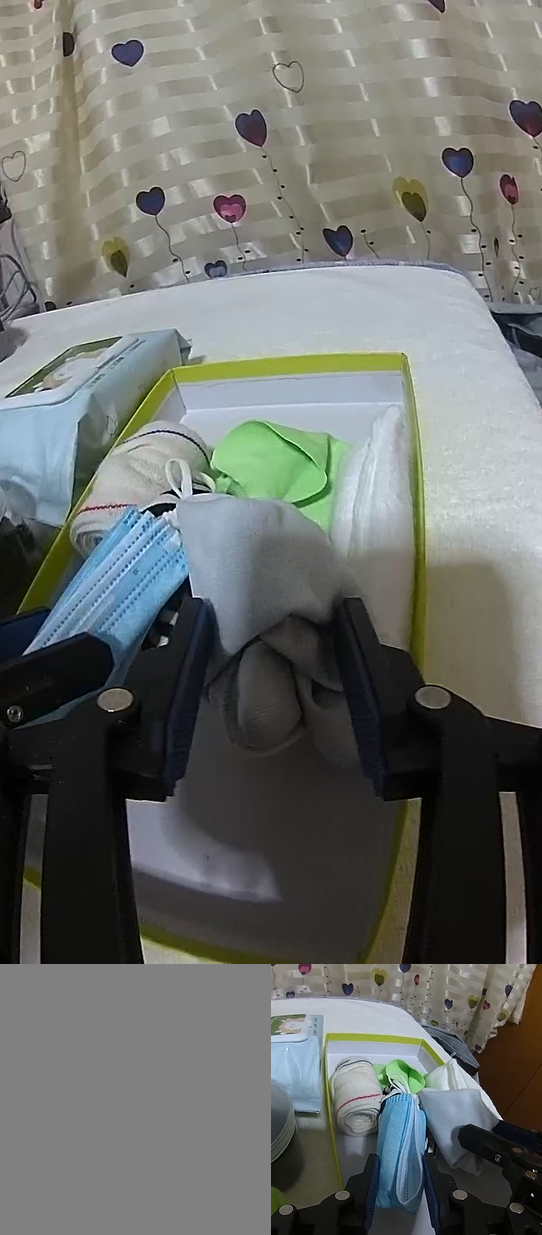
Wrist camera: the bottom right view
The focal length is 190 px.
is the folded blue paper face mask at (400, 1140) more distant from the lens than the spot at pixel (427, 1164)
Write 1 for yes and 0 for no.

1

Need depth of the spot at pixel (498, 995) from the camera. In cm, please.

It's 72.1 centimeters away.

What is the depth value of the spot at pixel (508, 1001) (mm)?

Around 725 millimeters.

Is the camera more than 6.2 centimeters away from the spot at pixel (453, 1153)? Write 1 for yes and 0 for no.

1

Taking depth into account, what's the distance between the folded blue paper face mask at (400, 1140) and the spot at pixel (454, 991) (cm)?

They're about 82.6 centimeters apart.

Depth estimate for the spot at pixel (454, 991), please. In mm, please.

The spot at pixel (454, 991) sits about 734 millimeters away.

